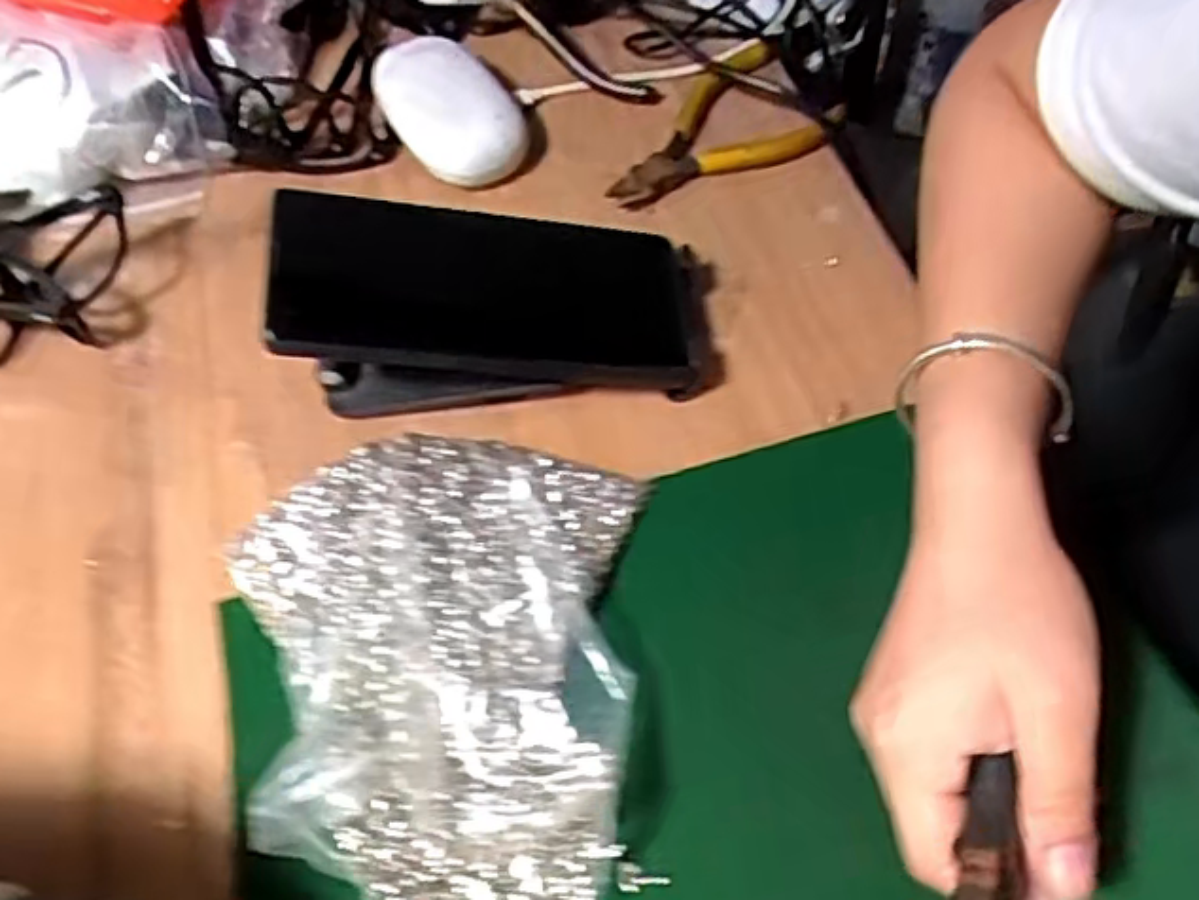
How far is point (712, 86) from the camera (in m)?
0.50
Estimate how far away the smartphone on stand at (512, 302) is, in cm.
42.8
